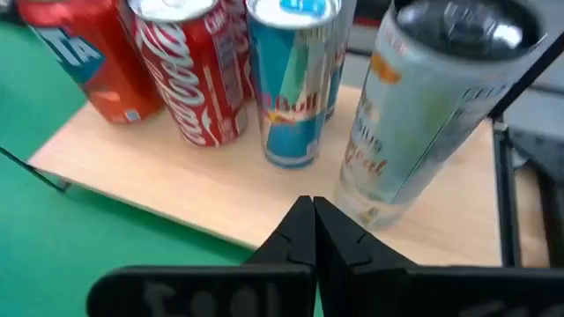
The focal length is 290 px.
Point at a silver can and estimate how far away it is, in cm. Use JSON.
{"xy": [429, 98], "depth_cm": 10.6}
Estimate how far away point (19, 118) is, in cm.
34.5
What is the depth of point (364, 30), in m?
1.848
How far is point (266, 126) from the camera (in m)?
0.212
